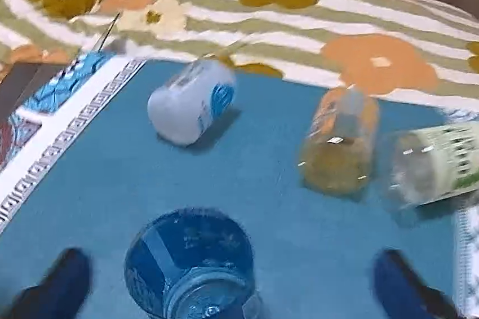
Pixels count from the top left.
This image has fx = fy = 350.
Does the white bottle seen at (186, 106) have a width below 1 in? Write 1 for yes and 0 for no.
Answer: 0
To get to the white bottle, what vertical direction in the photo does the blue translucent cup need to move in?
Answer: up
If the blue translucent cup stays put, does the white bottle need a nudge closer to the camera or farther from the camera to meet it?
Answer: closer
